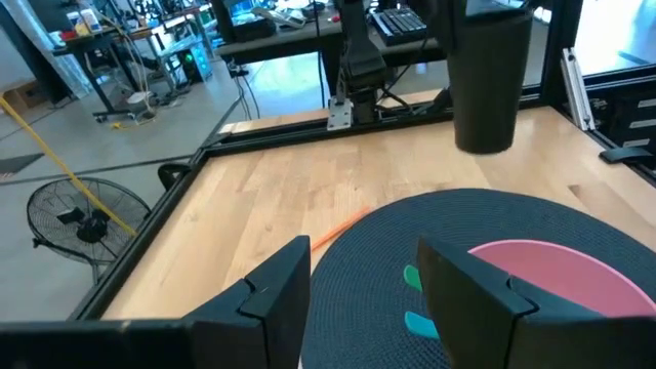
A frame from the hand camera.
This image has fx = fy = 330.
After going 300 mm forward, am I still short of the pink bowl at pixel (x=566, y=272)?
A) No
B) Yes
A)

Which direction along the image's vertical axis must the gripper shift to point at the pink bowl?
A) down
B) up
A)

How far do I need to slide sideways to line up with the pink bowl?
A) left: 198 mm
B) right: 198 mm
B)

